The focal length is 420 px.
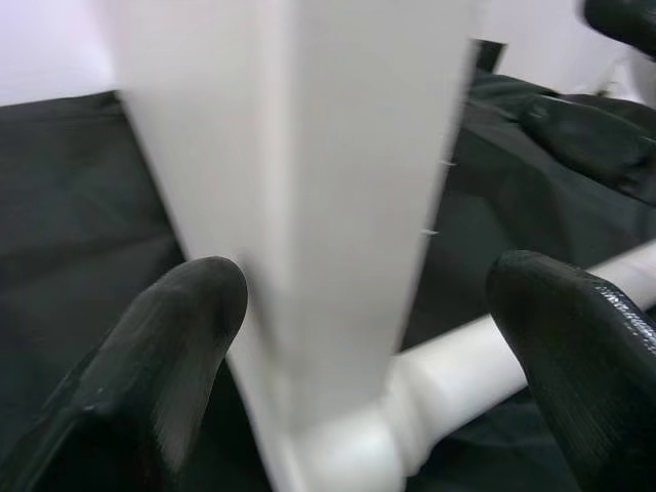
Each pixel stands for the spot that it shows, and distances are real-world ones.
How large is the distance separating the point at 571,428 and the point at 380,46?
0.071m

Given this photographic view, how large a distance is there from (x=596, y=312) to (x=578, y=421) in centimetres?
1.9

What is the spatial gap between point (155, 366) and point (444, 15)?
0.227 ft

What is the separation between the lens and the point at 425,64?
70mm

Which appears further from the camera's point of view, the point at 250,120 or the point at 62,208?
the point at 62,208

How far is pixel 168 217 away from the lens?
0.944 ft

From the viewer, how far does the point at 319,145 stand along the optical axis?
0.233 feet

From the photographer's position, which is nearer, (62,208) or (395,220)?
(395,220)

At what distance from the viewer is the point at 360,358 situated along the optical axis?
0.370 feet

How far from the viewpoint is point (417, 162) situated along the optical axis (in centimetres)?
8.2

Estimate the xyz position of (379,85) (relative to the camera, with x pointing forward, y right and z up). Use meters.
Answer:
(0.069, 0.008, 0.026)

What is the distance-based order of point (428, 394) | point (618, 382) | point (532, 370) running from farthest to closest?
point (428, 394)
point (532, 370)
point (618, 382)

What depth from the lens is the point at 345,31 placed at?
0.204 feet

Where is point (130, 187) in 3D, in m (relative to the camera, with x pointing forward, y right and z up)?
(0.320, -0.156, 0.044)

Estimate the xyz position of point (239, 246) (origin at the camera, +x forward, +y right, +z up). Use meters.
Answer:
(0.108, -0.024, 0.000)

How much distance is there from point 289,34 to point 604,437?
0.076 meters

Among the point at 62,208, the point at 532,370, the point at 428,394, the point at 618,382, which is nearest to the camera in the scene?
the point at 618,382

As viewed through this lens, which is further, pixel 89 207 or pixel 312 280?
pixel 89 207

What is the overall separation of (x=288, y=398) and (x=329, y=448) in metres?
0.026

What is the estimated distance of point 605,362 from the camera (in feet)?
0.207

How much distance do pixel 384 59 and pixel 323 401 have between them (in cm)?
9.2

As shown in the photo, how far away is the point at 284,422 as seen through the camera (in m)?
0.119

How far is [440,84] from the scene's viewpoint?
7.3cm
